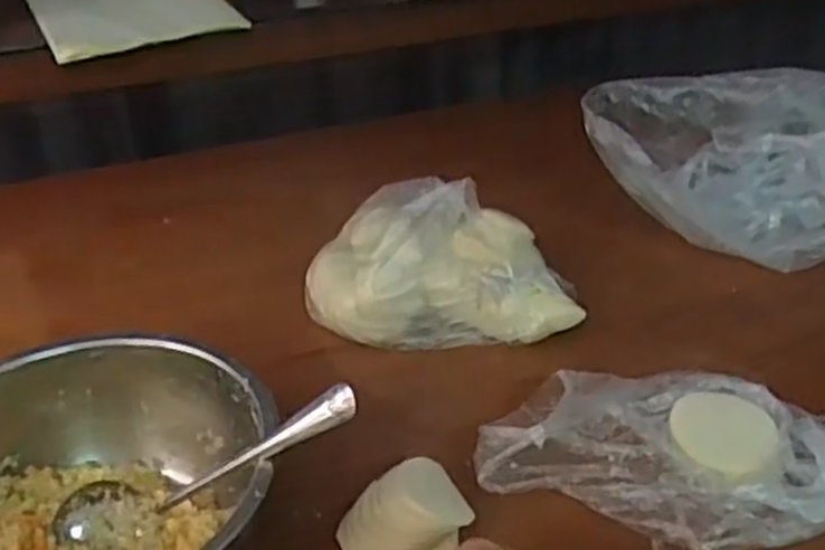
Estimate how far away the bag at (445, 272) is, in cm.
60.5
